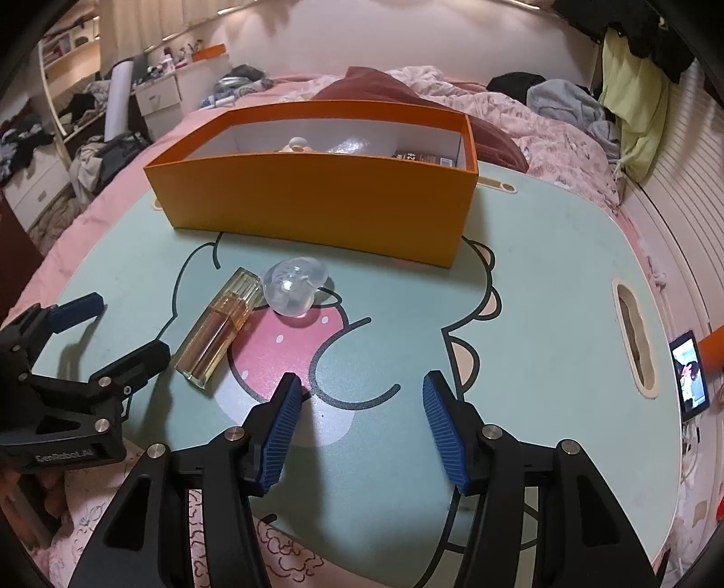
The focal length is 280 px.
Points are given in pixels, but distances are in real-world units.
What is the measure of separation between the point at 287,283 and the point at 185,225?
135mm

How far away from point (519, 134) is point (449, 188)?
72.0cm

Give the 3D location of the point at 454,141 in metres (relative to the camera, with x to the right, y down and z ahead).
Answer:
(0.079, -0.142, 0.199)

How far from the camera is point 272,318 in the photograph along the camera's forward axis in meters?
0.148

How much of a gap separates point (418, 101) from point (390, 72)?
812mm

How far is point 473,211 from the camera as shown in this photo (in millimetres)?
203

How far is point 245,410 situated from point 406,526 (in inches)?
3.53

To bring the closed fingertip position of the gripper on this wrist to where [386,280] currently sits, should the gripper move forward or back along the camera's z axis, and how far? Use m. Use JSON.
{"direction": "forward", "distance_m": 0.033}

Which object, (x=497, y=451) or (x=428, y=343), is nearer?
(x=497, y=451)

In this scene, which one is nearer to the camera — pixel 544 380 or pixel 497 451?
pixel 497 451

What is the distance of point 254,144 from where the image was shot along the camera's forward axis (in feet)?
0.800

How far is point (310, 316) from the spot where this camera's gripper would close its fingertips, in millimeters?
47

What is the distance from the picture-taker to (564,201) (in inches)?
8.83

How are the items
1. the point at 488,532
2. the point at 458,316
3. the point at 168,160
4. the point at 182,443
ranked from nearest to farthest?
the point at 488,532, the point at 182,443, the point at 458,316, the point at 168,160

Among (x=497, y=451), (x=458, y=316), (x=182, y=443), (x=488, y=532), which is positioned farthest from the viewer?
(x=458, y=316)

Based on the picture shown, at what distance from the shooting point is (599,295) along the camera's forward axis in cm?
15.5

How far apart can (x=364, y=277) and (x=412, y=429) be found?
0.295 ft

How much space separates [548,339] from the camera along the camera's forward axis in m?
0.137

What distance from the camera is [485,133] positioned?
286mm

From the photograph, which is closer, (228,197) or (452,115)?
(228,197)

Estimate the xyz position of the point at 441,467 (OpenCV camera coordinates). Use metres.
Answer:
(0.035, 0.069, 0.103)

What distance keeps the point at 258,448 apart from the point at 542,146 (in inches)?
31.84

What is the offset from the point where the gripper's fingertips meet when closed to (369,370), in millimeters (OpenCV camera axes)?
(2, -7, 2)

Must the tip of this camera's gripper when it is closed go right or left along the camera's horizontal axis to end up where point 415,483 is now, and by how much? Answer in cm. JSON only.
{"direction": "right", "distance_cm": 2.2}

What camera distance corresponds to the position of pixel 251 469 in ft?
0.204

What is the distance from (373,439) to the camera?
0.112 m

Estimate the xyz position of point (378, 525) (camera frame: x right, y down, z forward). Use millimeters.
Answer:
(7, 90, 89)
